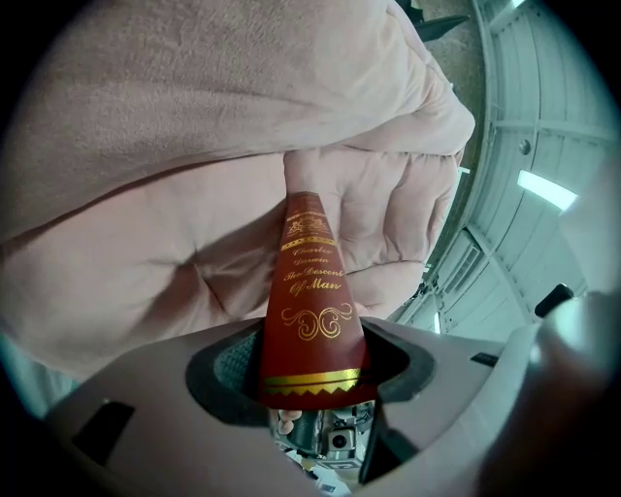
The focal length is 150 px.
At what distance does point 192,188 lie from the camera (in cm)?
9.1

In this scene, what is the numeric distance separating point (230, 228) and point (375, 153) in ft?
0.96

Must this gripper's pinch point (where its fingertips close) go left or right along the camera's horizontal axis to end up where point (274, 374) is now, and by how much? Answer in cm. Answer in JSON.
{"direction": "left", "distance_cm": 2.9}

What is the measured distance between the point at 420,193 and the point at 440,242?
3.17 meters

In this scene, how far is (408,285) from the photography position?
450mm

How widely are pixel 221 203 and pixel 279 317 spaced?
0.382ft

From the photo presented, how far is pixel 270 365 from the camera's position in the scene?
0.07 m

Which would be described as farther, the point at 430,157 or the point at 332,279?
the point at 430,157

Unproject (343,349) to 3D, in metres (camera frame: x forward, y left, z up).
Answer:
(0.070, -0.017, -0.057)

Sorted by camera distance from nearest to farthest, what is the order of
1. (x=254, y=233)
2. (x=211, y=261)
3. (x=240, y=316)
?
(x=211, y=261), (x=254, y=233), (x=240, y=316)

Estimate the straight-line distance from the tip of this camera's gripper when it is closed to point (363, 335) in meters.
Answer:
0.04

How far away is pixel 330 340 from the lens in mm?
72

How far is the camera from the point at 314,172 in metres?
0.23

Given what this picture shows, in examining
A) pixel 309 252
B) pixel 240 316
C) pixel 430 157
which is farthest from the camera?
pixel 430 157

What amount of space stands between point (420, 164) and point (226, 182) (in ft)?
1.29

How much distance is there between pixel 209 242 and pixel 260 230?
0.08m

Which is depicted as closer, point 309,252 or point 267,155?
point 309,252

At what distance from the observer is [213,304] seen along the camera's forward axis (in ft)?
0.56

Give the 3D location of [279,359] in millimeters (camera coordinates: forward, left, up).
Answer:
(68, 19, -62)

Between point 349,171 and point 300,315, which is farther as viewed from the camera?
point 349,171

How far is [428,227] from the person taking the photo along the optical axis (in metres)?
0.36

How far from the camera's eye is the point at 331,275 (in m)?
0.10

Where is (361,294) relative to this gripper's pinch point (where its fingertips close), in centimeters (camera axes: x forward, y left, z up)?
(29.4, -13.2, -8.6)

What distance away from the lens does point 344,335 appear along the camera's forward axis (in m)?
0.08

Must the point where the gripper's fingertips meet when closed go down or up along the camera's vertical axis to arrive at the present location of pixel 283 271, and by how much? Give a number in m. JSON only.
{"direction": "up", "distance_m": 0.035}

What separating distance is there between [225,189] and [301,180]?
0.461 feet

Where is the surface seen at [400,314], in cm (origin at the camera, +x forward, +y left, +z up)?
(385.3, -264.4, -208.6)
